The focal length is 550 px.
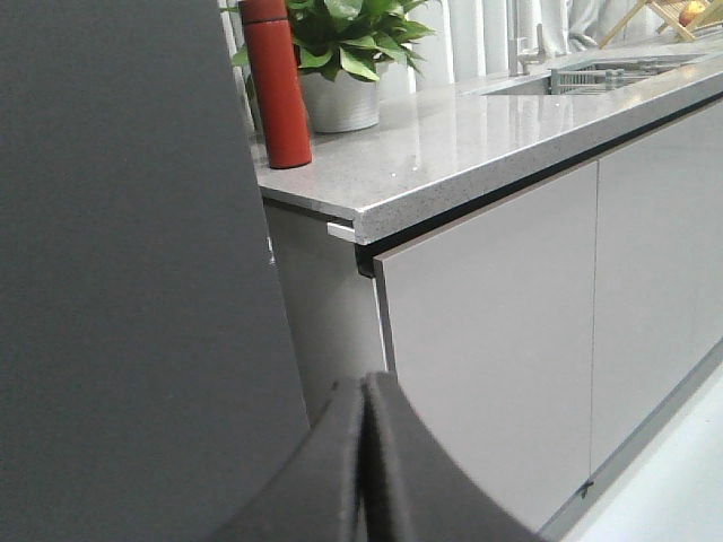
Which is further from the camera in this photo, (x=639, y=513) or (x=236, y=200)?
(x=639, y=513)

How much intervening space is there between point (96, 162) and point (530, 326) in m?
0.778

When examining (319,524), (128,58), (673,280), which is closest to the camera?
(319,524)

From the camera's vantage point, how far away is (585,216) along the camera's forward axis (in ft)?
3.341

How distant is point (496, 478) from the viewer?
41.01 inches

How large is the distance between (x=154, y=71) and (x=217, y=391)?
0.289 meters

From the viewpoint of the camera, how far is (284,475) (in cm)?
7.7

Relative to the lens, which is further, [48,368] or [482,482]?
[482,482]

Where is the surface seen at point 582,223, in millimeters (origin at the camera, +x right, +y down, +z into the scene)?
(409, -64, 1019)

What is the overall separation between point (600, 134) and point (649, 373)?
0.784m

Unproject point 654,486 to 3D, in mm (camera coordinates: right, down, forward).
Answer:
(776, 596, 1466)

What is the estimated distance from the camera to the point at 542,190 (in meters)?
0.901

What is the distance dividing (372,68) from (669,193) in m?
0.732

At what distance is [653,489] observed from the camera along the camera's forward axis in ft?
4.788

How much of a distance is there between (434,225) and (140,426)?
46.8 centimetres

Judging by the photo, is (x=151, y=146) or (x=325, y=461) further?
(x=151, y=146)

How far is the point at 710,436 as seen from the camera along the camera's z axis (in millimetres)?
1617

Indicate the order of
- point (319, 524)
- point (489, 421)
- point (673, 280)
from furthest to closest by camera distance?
1. point (673, 280)
2. point (489, 421)
3. point (319, 524)

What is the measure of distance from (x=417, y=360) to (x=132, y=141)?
510 mm

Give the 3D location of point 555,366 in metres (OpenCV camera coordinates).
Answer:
(0.385, 0.211, 1.089)

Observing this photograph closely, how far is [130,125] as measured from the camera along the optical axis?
0.436 metres

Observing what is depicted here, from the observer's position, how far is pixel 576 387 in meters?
1.182

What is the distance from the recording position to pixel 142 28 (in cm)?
42.4
